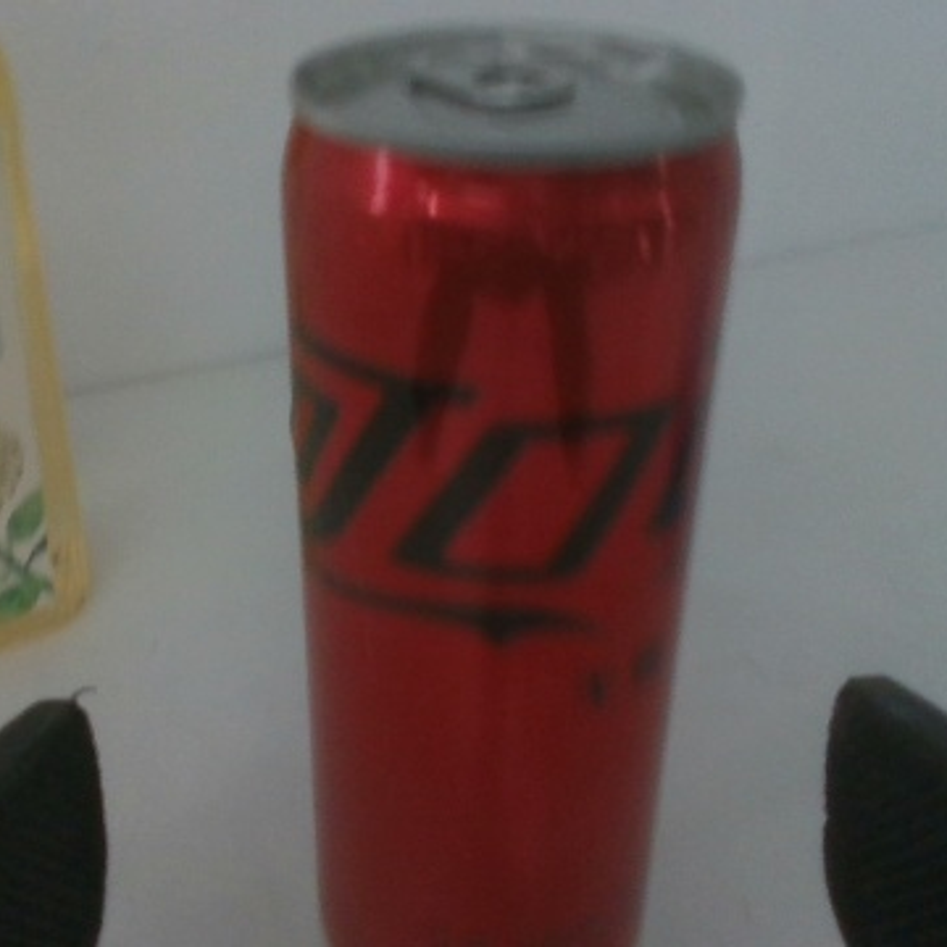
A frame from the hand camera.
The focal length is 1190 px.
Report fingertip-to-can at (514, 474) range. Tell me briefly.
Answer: 4.3 cm away.
